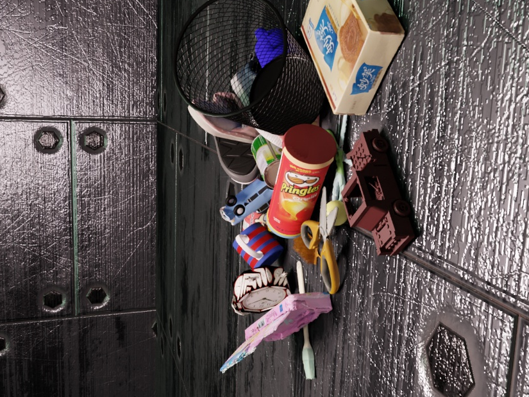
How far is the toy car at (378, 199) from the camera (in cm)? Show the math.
Edges: (356, 140), (396, 254)
Physical size parallel to the image plane ≈ 16.2 cm
Size in the image = sqrt((396 - 356)^2 + (254 - 140)^2) = 121 px
Focal length ≈ 590 px
Depth = focal length * physical size / size in the image = 590 * 16.2 / 121 = 79.0 cm
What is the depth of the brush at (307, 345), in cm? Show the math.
Edges: (300, 261), (309, 379)
Physical size parallel to the image plane ≈ 22.2 cm
Size in the image = sqrt((309 - 300)^2 + (379 - 261)^2) = 118 px
Depth = focal length * physical size / size in the image = 590 * 22.2 / 118 = 111.0 cm
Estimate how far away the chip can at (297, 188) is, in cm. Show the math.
Edges: (313, 124), (289, 238)
Physical size parallel to the image plane ≈ 19.7 cm
Size in the image = sqrt((313 - 289)^2 + (238 - 124)^2) = 116 px
Depth = focal length * physical size / size in the image = 590 * 19.7 / 116 = 100.2 cm
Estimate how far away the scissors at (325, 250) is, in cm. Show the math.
Edges: (325, 188), (327, 292)
Physical size parallel to the image plane ≈ 16.3 cm
Size in the image = sqrt((327 - 325)^2 + (292 - 188)^2) = 104 px
Depth = focal length * physical size / size in the image = 590 * 16.3 / 104 = 92.5 cm
